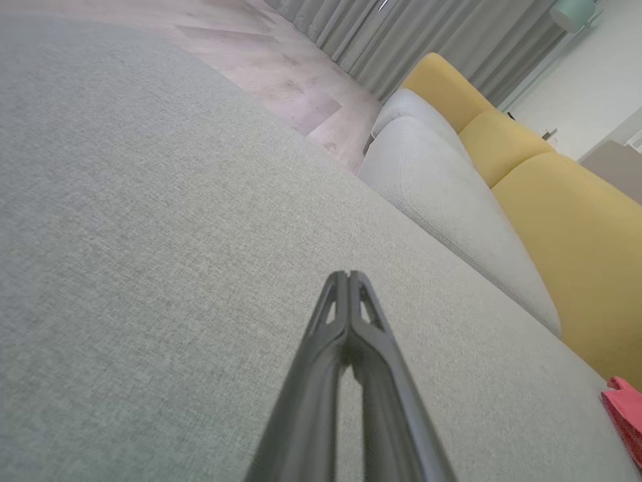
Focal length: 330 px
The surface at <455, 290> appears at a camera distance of 35.2 cm.
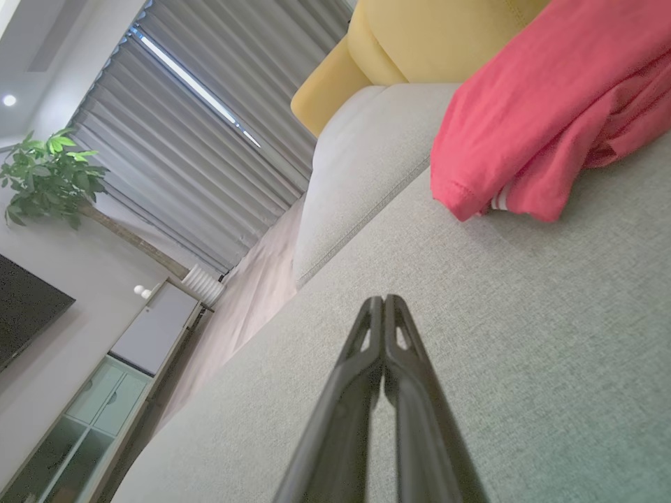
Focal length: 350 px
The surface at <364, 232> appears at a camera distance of 43.9 cm.
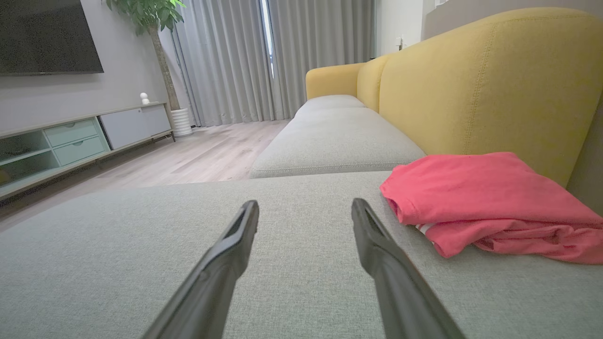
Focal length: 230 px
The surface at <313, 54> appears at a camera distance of 333.5 cm.
